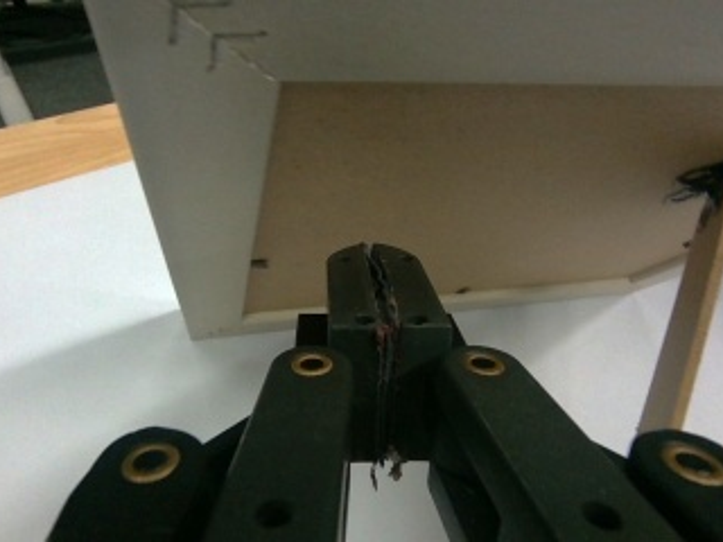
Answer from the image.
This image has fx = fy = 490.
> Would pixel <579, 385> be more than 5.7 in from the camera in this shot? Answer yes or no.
yes
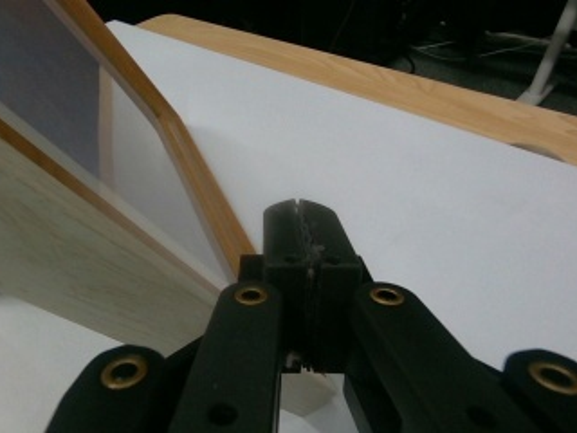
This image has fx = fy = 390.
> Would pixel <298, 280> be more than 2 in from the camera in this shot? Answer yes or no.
yes
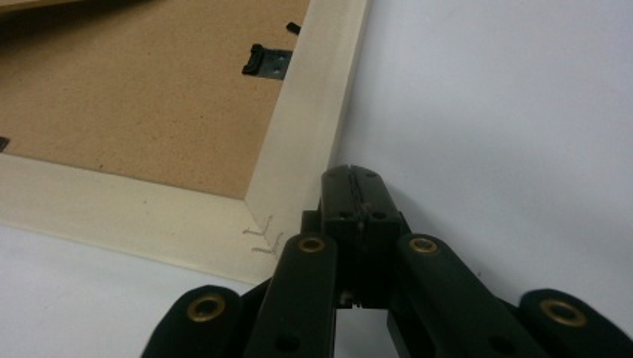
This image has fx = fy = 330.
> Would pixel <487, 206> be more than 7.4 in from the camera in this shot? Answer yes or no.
no
